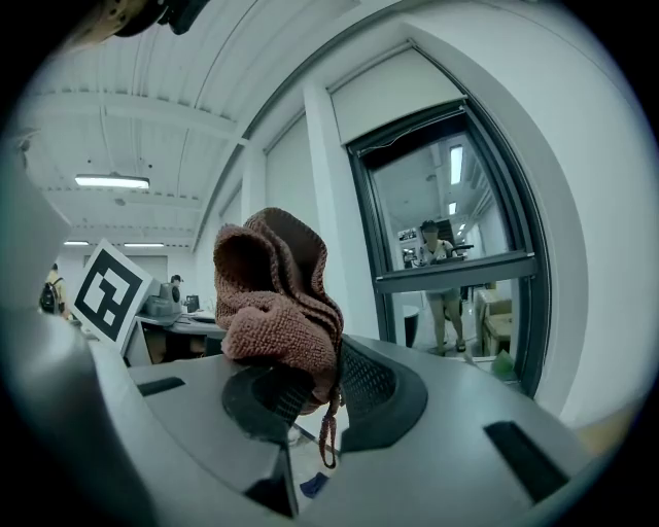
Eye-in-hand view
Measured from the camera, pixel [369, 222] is 31.0 in away.
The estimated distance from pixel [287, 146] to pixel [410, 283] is 58.5 in.
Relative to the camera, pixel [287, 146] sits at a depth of 47.7 in.
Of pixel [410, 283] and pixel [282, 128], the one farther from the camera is pixel [282, 128].
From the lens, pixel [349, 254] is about 24.5 in away.
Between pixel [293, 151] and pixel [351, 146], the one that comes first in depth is pixel [351, 146].
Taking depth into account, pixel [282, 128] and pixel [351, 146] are 37.5 in apart.
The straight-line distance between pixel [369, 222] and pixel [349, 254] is 10.6 in.
